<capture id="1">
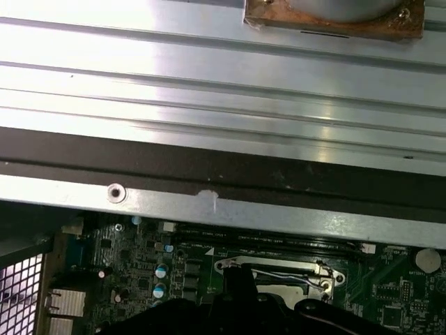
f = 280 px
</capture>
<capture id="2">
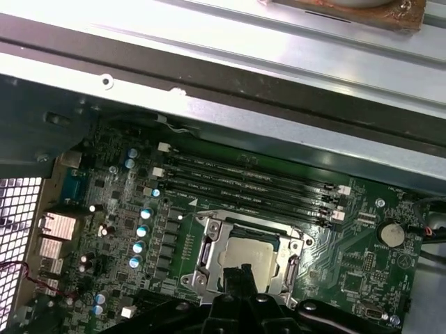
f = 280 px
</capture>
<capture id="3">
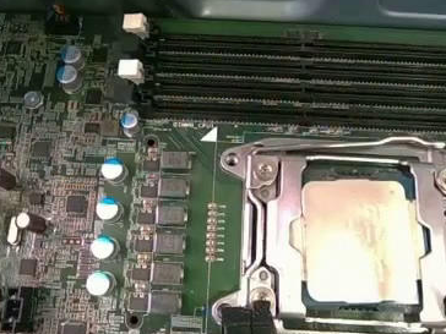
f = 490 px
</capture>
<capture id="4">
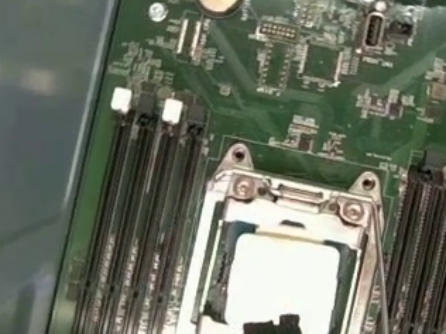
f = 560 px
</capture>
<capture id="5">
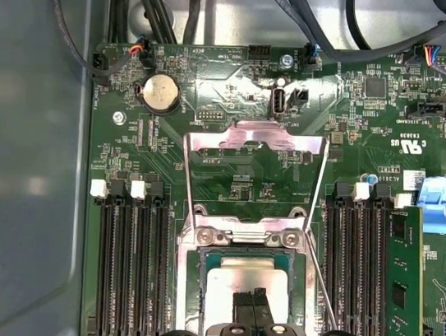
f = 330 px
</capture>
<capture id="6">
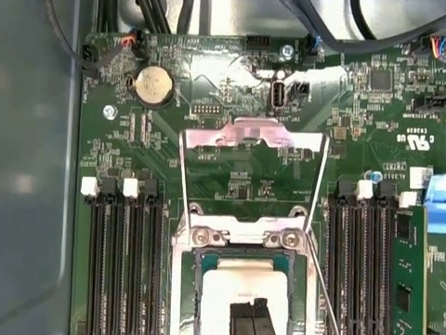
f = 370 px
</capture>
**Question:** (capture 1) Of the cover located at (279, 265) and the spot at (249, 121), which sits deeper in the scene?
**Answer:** the spot at (249, 121)

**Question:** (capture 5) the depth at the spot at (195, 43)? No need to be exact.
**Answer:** 204 millimeters

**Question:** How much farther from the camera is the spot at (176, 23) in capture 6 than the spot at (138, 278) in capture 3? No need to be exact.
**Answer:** 41 millimeters

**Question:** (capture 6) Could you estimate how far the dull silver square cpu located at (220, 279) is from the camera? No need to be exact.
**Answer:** 185 millimeters

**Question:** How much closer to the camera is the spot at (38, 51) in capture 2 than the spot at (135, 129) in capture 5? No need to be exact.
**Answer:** 100 millimeters

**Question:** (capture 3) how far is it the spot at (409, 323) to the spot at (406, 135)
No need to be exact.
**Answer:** 71 millimeters

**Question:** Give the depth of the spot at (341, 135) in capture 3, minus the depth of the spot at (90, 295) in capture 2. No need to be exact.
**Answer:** -41 millimeters

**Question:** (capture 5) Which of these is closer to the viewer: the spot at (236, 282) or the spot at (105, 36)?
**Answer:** the spot at (236, 282)

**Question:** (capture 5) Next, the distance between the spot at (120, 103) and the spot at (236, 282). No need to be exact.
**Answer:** 117 millimeters

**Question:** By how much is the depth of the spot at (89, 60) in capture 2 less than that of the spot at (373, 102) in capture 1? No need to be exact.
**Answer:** 163 millimeters

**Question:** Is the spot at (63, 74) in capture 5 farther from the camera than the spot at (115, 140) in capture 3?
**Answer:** no

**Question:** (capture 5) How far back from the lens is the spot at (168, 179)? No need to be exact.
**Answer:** 183 millimeters

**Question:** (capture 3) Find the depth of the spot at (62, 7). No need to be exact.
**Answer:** 190 millimeters

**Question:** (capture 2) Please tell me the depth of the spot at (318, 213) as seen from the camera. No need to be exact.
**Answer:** 231 millimeters

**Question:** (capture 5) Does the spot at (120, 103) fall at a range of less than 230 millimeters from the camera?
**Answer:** yes

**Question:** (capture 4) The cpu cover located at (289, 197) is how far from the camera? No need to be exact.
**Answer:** 231 millimeters

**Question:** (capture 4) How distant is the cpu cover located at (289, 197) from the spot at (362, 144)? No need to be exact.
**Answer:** 38 millimeters

